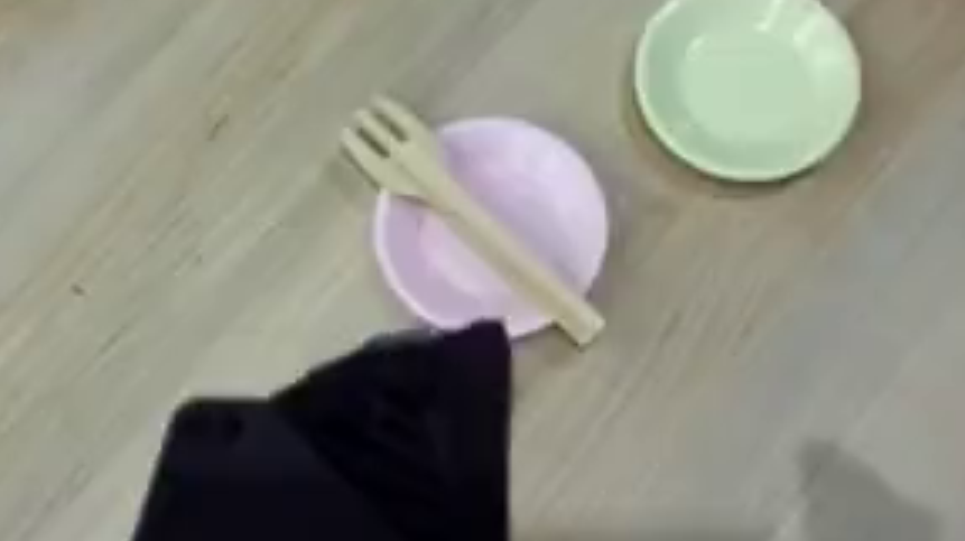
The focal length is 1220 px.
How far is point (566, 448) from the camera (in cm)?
40.3
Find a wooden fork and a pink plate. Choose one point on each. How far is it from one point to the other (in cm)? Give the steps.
Wooden fork: pixel (395, 146), depth: about 41.7 cm
Pink plate: pixel (519, 166), depth: about 42.5 cm
Gap in the image plane: about 4.3 cm
Depth gap = 42.5 - 41.7 = 0.8 cm
Distance = sqrt(gap in the image plane^2 + depth gap^2) = sqrt(4.3^2 + 0.8^2) = 4.4 cm
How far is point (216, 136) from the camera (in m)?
0.43
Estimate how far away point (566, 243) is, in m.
0.42
